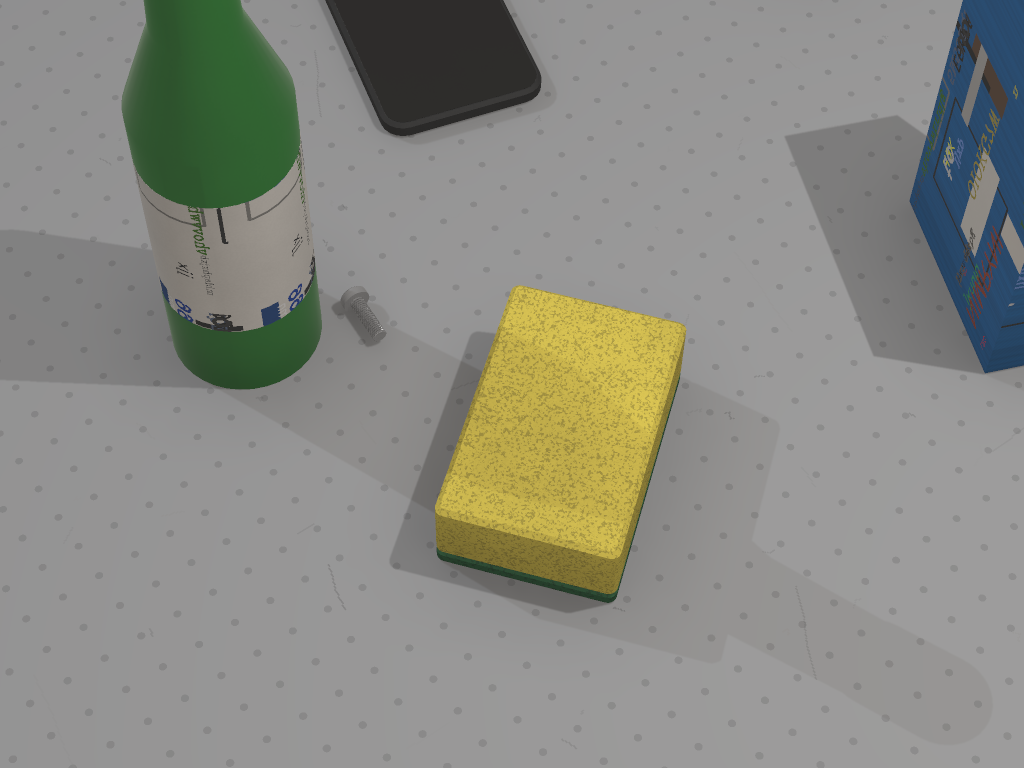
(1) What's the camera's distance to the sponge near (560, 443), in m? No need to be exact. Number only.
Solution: 0.77
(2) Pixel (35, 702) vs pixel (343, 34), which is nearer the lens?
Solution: pixel (35, 702)
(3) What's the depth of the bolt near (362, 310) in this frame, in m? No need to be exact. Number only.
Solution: 0.84
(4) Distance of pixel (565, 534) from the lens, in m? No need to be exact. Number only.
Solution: 0.75
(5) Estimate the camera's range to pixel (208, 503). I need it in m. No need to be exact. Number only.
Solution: 0.80
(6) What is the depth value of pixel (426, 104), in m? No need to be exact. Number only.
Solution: 0.90
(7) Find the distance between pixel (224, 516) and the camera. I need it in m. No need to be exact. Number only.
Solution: 0.80
